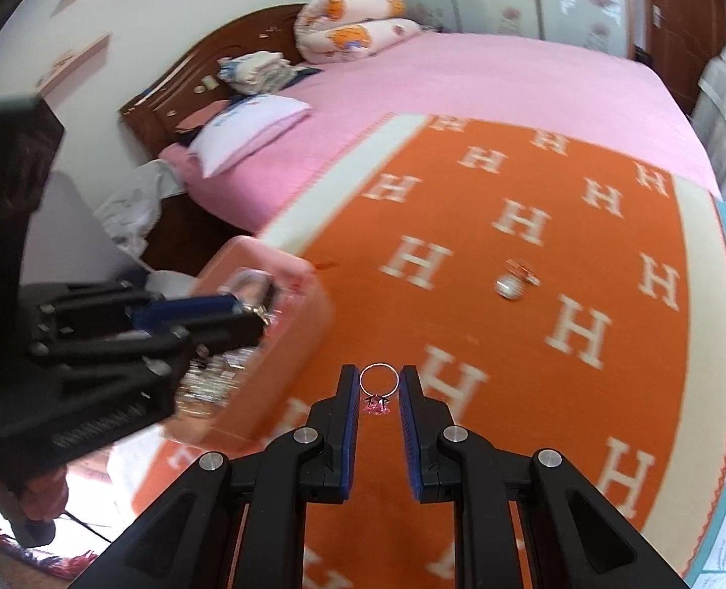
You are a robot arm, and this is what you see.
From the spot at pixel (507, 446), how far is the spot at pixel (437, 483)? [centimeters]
13.0 centimeters

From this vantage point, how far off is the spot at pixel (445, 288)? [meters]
0.238 meters

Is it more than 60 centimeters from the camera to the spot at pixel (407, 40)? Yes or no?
yes

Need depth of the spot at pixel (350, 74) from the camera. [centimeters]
115.7 centimeters

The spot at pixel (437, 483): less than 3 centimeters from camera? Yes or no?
no

